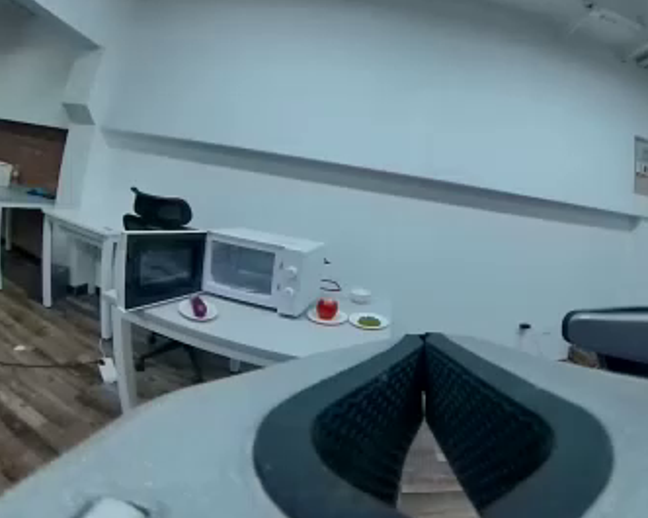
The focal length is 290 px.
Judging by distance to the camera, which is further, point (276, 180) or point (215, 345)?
point (276, 180)

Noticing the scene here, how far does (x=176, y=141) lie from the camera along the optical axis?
2390mm

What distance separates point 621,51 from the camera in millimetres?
1362

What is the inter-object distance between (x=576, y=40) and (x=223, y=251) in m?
3.18

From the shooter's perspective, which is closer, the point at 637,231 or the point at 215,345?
the point at 215,345

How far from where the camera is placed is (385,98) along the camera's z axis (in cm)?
192.6

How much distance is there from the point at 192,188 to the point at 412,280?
1.91m

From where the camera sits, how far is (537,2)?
1366mm

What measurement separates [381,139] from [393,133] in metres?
0.10

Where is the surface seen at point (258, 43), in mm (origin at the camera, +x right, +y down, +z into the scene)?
(-631, -1637, 2043)

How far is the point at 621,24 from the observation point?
3.451 feet

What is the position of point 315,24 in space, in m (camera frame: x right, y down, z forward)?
(-0.194, -1.799, 1.931)

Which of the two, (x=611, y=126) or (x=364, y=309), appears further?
(x=611, y=126)

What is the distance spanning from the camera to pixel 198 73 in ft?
7.15

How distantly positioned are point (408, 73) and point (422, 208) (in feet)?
3.45

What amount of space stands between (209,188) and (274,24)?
1.41 meters

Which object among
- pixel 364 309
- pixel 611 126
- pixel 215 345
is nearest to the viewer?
pixel 215 345

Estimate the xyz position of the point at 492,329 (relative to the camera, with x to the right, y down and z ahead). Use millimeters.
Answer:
(1323, 638, 2172)

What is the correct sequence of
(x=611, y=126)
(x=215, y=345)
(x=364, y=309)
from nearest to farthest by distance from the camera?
(x=215, y=345) < (x=364, y=309) < (x=611, y=126)

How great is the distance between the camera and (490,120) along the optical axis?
5.900ft

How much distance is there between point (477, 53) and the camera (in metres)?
1.72

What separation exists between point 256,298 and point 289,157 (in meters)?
1.35

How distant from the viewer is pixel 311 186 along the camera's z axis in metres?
2.24
